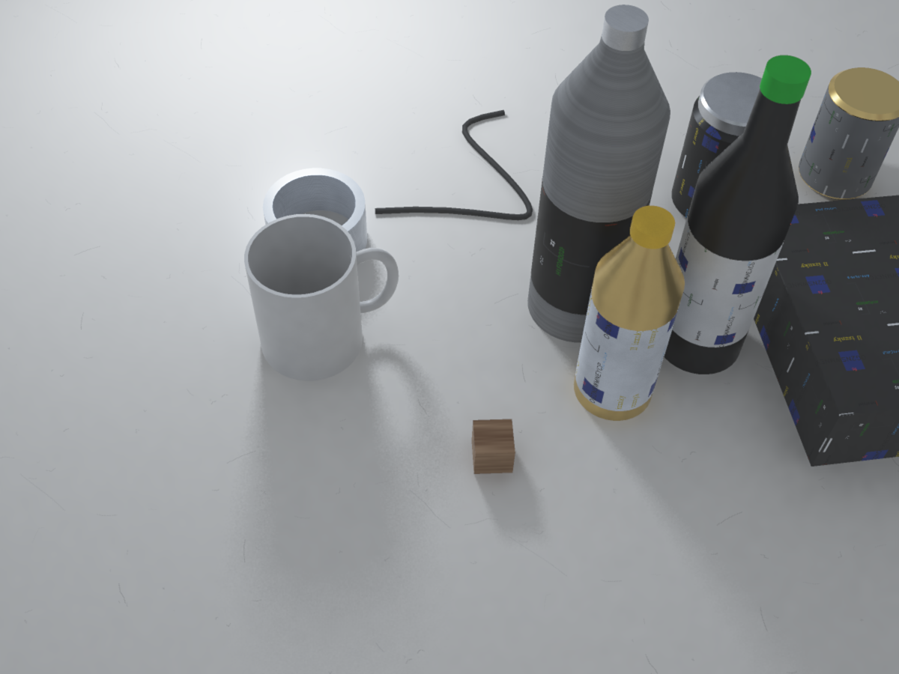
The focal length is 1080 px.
measured depth of the can seen at <851, 133>: 39 inches
depth order the bottle seen at <738, 227> vs the surface at <423, 293> - farther: the surface at <423, 293>
the surface at <633, 59> distance from the can seen at <851, 133>: 14 inches
depth reading for the surface at <481, 469>: 34 inches
camera-to-mug seen at <318, 318> distance: 34 inches
the surface at <372, 523> depth (from camera): 33 inches
depth reading for the surface at <860, 418>: 33 inches
